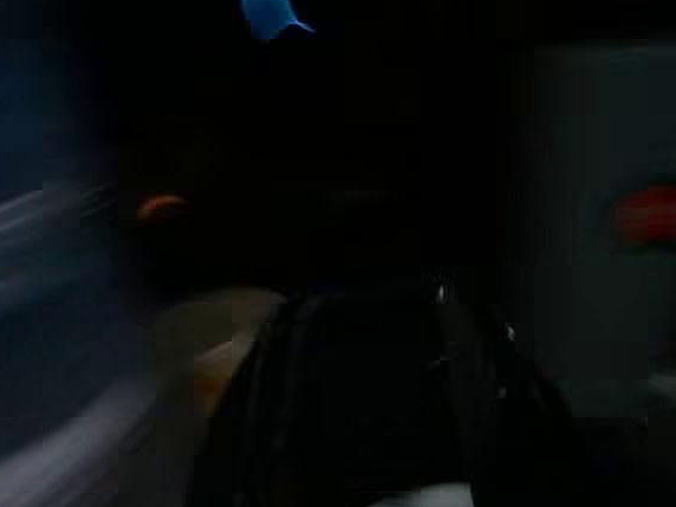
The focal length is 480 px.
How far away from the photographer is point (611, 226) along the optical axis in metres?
0.263

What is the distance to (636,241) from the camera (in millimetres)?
261

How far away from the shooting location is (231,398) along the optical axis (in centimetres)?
7.3

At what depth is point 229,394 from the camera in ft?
0.241

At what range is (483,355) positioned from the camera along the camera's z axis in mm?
76

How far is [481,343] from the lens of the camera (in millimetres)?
75

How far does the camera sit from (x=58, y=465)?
21.6 centimetres

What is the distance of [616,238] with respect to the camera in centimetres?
26.5

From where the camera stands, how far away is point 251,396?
0.241 feet
